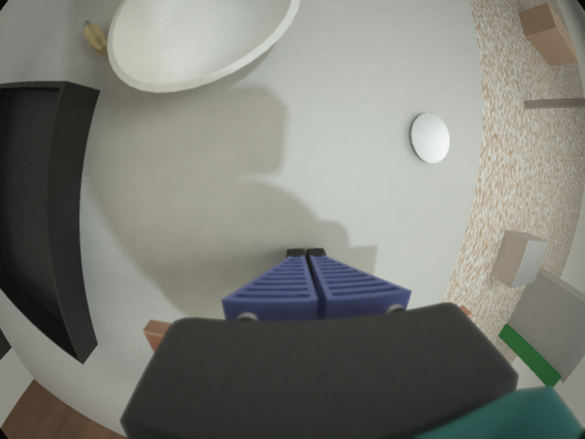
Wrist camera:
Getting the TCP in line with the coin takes 2.3 inches to the right and 2.4 inches up.
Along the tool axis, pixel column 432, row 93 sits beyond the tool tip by 0.2 inches.
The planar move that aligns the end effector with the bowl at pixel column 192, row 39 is 1.9 inches to the left and 4.1 inches up.
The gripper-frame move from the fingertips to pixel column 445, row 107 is 2.8 inches to the right, 3.1 inches up and 0.2 inches forward.
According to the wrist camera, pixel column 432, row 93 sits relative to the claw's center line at 3.4 inches up.
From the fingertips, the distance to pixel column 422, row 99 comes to 3.9 inches.
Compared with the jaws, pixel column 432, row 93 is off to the right.
